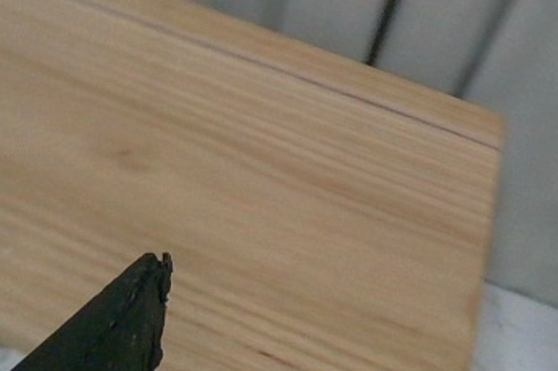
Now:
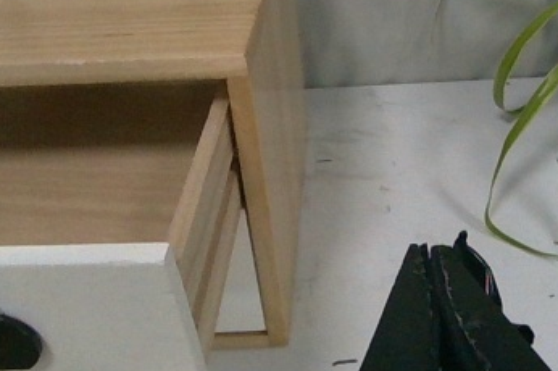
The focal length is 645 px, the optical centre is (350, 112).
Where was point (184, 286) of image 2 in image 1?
out of view
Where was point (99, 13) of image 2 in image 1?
[258, 281]
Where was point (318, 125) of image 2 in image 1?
hidden
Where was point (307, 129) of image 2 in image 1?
hidden
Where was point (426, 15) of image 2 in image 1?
out of view
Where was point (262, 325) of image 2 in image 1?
out of view
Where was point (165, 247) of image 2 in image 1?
out of view
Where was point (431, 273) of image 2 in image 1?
on the gripper
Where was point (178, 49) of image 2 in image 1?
out of view
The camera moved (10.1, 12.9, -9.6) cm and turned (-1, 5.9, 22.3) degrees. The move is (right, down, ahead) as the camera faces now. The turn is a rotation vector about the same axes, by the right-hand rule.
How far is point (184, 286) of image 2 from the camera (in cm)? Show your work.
In image 1: out of view, so can't triangulate
Estimated depth ≈ 22.3 cm
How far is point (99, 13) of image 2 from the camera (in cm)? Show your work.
In image 1: (258, 281)
Lens distortion: small
With the camera's turn undone = (258, 281) rotated by (1, -5.9, -22.3) degrees = (262, 307)
Disparity in y = 307 − 13 = 294 px
Pixels from centre = 307 − 112 = 195 px
Depth = (focal length × move down − pixels from centre × move ahead) ÷ disparity = (645 × 12.9 − 195 × (-9.6)) ÷ 294 = (8320.5 − (-1872)) ÷ 294 = 10192.5 ÷ 294 = 34.7 cm
